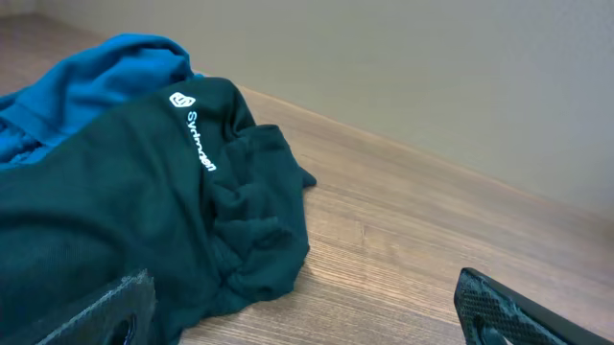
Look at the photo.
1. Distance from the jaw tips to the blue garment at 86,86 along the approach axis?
0.233 m
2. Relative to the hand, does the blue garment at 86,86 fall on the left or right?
Left
